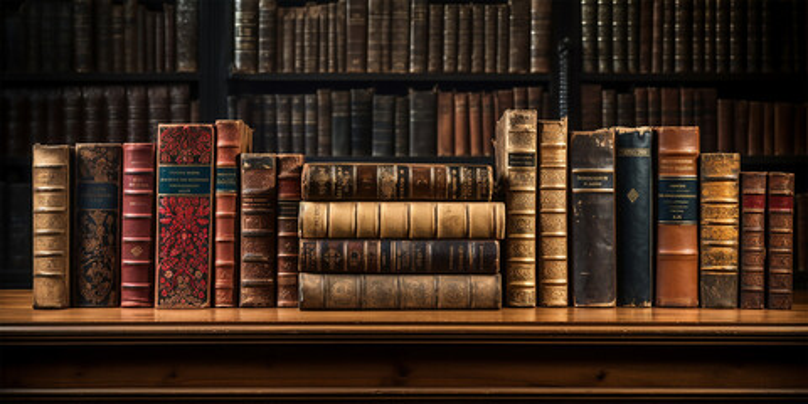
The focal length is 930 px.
The real-world length of the book @ (398, 292) comes to approximately 10 in.
At full length, the red book @ (138, 224) measures close to 8 in.
To fit around the book stack @ (399, 236), the fingers should spread 10 in.
